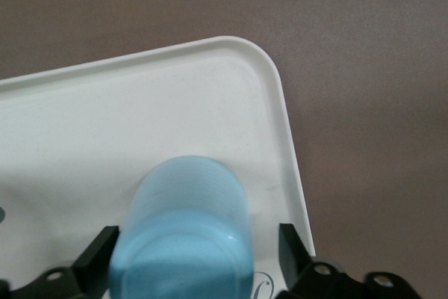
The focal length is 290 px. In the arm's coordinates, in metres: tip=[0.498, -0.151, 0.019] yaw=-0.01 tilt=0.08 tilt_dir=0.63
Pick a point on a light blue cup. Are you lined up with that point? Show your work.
Light blue cup: pixel (184, 246)
Spot straight below the gripper: (200, 232)
Error right in the image ≈ -0.006 m
Error up in the image ≈ 0.017 m, ignoring height (the point only appears below the landing spot because of the viewpoint)
Image right, in the arm's axes = (cos(yaw), sin(yaw)) = (cos(-0.01), sin(-0.01)) = (1.000, -0.010)
Image up, in the arm's axes = (-sin(yaw), cos(yaw)) = (0.010, 1.000)
Move = error right × image right + error up × image up = -0.006 × (1.000, -0.010) + 0.017 × (0.010, 1.000) = (-0.006, 0.017) m
Target = tip + move = (0.498, -0.151) + (-0.006, 0.017) = (0.492, -0.134) m
Distance to move = √((-0.006)² + 0.017²) = 0.018 m
Lined up (within 0.02 m)? 0.018 < 0.02, so yes
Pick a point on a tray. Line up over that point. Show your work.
Tray: pixel (71, 136)
Spot straight below the gripper: (200, 232)
Error right in the image ≈ -0.081 m
Error up in the image ≈ 0.055 m
Image right, in the arm's axes = (cos(yaw), sin(yaw)) = (cos(-0.01), sin(-0.01)) = (1.000, -0.010)
Image up, in the arm's axes = (-sin(yaw), cos(yaw)) = (0.010, 1.000)
Move = error right × image right + error up × image up = -0.081 × (1.000, -0.010) + 0.055 × (0.010, 1.000) = (-0.080, 0.056) m
Target = tip + move = (0.498, -0.151) + (-0.080, 0.056) = (0.418, -0.095) m
Distance to move = √((-0.080)² + 0.056²) = 0.098 m
Lined up to begin with (within 0.02 m)? 0.098 ≥ 0.02, so no
